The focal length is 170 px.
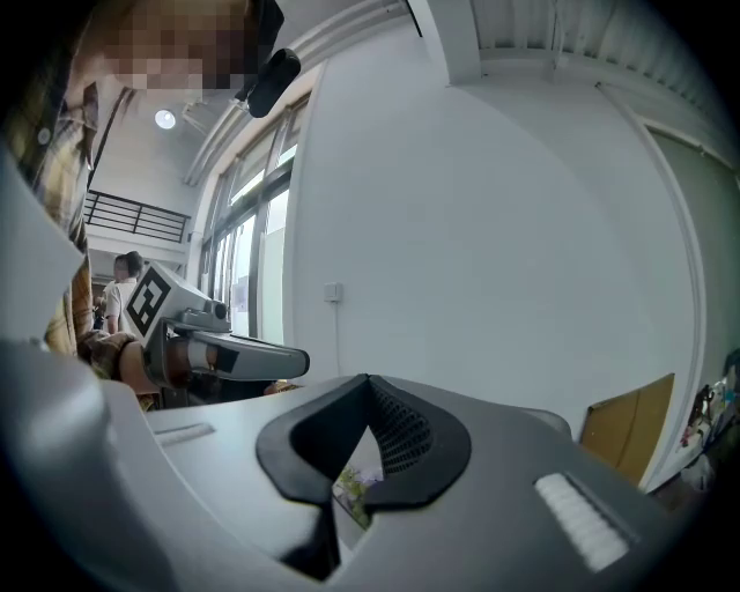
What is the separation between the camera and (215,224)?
7.773ft

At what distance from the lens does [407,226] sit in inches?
26.21

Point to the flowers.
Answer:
(357,488)

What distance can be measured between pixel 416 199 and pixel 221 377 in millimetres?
767

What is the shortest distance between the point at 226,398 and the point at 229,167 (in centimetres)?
505.5

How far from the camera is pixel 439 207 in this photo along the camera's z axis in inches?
24.05

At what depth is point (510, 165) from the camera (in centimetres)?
48.7

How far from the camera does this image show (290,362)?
0.437 feet

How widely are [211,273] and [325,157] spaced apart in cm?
282.9

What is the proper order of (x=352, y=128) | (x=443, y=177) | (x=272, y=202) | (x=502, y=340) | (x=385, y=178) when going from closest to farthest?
(x=502, y=340) < (x=443, y=177) < (x=385, y=178) < (x=352, y=128) < (x=272, y=202)

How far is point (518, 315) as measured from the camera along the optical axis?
0.474 m

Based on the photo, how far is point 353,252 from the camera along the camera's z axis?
769 millimetres

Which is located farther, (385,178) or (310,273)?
(310,273)

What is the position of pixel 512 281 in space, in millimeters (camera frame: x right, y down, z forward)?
(472, -32, 490)

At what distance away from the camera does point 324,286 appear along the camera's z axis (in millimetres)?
810

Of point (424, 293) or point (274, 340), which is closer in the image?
point (424, 293)

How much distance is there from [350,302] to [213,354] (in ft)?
2.134

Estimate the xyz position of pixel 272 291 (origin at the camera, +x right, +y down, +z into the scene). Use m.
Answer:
(-0.933, 0.008, 1.537)
